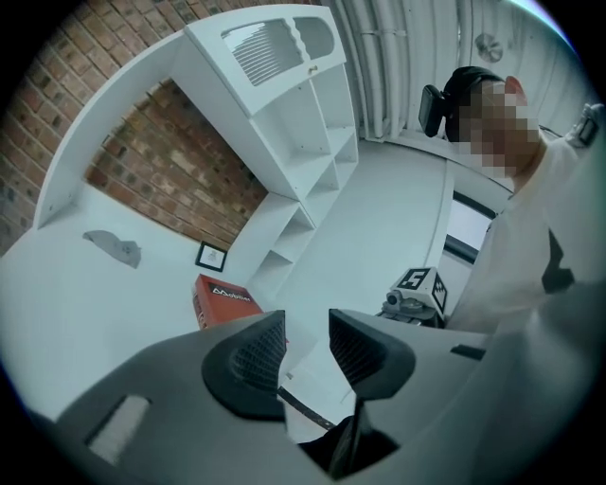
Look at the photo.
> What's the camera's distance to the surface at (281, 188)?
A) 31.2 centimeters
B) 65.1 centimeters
B
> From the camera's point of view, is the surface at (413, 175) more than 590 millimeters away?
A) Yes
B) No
A
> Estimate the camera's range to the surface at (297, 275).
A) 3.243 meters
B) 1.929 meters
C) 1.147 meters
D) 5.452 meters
C
